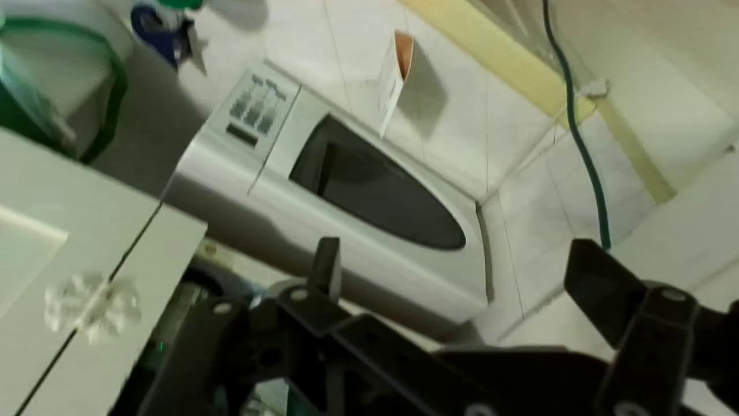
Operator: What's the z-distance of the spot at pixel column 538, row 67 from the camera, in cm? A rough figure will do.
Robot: 62
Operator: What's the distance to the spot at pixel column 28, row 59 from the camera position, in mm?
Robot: 519
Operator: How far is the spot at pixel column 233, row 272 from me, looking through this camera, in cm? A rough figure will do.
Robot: 40
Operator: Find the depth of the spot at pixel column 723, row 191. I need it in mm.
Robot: 315
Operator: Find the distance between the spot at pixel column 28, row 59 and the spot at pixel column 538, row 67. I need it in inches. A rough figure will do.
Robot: 26
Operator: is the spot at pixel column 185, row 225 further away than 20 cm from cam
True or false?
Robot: True.
